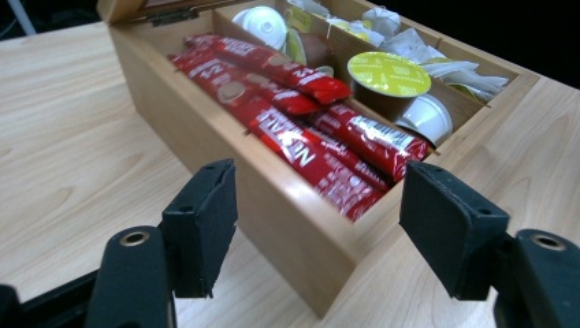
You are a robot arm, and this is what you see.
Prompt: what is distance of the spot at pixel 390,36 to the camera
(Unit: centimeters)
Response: 27.7 cm

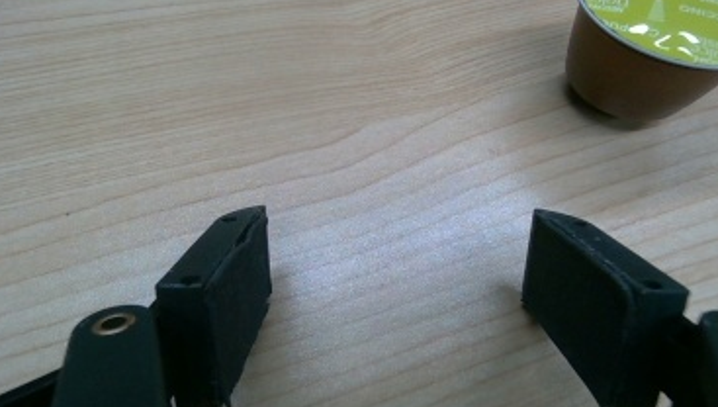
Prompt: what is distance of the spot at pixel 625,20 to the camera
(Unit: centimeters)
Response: 10.7 cm

